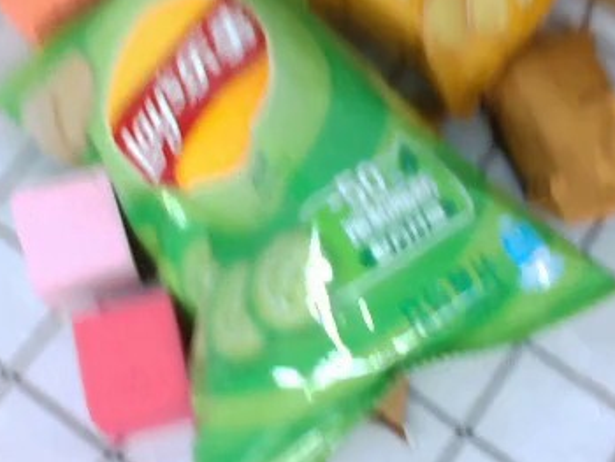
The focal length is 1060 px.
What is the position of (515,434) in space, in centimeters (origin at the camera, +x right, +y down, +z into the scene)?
(7.6, 7.4, 39.1)

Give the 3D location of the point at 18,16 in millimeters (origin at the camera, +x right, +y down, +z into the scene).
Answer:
(-110, -81, 405)

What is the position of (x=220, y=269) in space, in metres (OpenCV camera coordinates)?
(-0.028, 0.012, 0.342)

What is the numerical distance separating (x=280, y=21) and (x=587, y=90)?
5.36 inches

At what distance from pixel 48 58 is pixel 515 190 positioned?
0.188 metres

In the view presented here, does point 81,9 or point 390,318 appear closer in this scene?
point 390,318

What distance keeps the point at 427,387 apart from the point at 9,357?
0.157 meters

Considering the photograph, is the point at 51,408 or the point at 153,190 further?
the point at 51,408

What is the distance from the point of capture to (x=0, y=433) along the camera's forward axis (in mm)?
386

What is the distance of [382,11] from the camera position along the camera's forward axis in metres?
0.425

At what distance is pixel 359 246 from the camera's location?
32.6 centimetres

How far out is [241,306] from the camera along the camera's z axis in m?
0.334

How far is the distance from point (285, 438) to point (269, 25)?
0.133 m

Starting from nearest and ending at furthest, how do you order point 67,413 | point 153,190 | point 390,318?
point 390,318 < point 153,190 < point 67,413

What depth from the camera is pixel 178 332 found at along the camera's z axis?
0.366m

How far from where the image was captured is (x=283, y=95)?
13.40 inches

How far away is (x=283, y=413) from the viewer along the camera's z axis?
0.325m

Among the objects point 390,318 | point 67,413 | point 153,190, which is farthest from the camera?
point 67,413

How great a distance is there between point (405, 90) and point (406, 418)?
5.36 inches

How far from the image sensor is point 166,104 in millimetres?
350

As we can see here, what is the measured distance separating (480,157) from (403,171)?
4.31 inches

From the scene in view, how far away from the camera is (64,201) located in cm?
38.3

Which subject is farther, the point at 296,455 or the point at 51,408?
the point at 51,408
